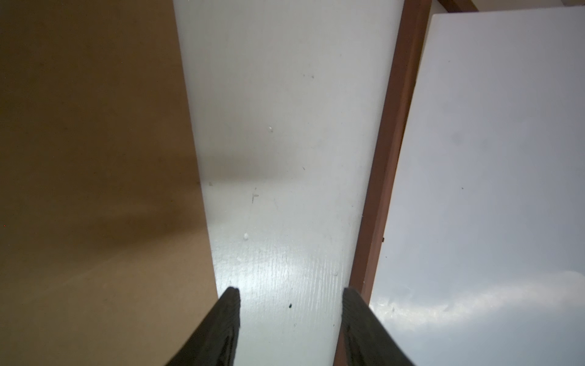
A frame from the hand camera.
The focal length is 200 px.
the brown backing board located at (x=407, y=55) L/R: right
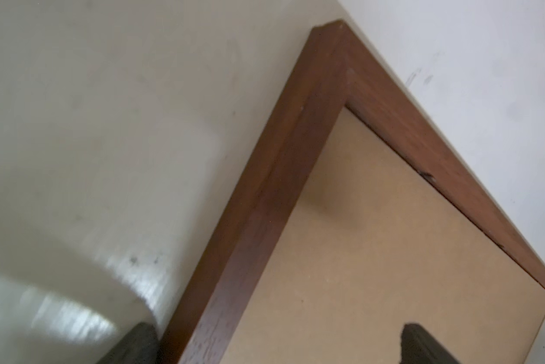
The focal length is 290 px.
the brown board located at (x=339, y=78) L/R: right
